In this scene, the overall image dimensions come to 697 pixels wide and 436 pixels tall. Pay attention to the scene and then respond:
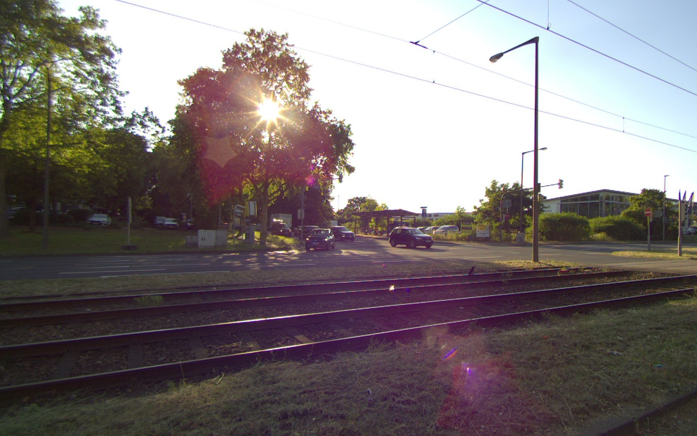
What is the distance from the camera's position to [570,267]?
14950 millimetres

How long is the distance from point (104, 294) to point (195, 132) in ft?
100.0

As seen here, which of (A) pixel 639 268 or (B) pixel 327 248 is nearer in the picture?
(A) pixel 639 268

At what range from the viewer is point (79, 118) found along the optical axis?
24.6 meters

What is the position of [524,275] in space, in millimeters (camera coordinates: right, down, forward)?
(5459, 1719, 11827)

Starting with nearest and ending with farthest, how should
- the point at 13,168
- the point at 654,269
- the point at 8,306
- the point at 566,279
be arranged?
the point at 8,306
the point at 566,279
the point at 654,269
the point at 13,168

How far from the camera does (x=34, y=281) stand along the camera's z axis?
9007mm

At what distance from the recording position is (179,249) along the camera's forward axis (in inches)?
973

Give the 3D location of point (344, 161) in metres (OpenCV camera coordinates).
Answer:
(-0.39, -6.59, 46.69)

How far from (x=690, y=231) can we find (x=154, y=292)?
9363 centimetres

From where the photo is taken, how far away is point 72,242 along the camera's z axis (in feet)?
80.9

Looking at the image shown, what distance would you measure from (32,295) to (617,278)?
15.7m

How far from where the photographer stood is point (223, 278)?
10.2 meters

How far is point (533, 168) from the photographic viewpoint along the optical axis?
17.4 metres

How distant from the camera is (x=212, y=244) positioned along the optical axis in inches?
1065

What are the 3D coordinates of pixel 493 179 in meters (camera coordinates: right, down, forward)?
(18.47, -4.64, 48.73)

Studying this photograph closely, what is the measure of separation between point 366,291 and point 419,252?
48.7 ft

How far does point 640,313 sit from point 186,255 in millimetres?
19074

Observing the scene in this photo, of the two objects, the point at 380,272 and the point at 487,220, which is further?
the point at 487,220

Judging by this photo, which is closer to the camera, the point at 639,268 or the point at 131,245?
the point at 639,268

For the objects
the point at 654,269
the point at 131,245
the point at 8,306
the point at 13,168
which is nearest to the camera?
the point at 8,306

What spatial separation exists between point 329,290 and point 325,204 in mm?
70637

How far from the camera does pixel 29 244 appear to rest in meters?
23.2
